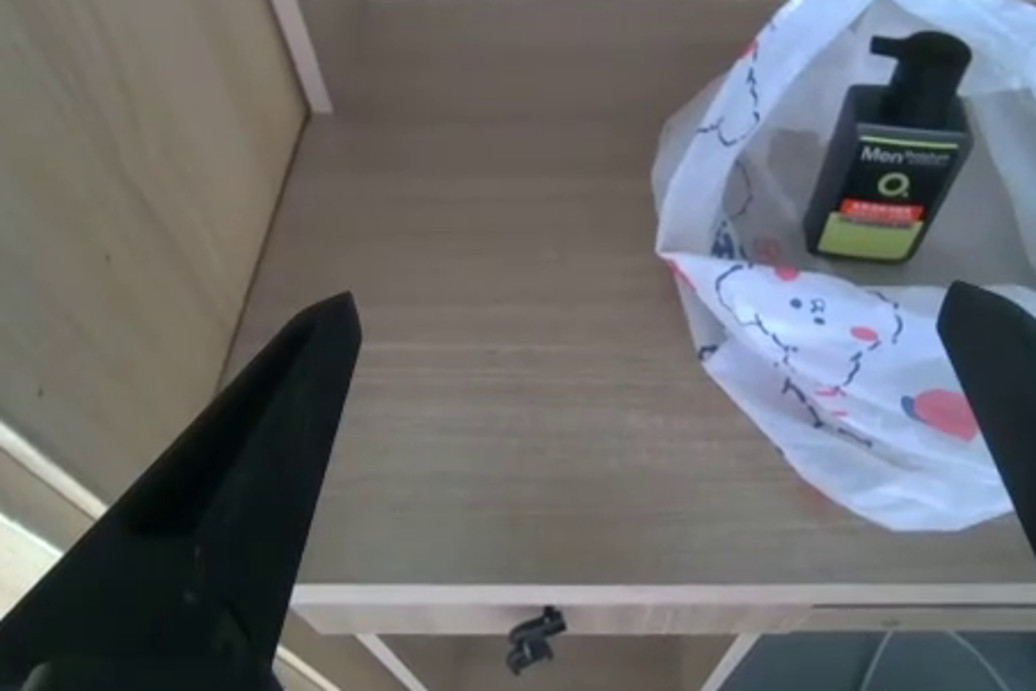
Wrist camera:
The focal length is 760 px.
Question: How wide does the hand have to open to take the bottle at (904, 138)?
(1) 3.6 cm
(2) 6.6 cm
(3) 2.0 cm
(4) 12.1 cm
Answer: 2

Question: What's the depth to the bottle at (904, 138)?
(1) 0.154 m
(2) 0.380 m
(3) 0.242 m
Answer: 2

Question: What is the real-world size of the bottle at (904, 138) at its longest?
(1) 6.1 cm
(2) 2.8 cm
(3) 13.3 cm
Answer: 3

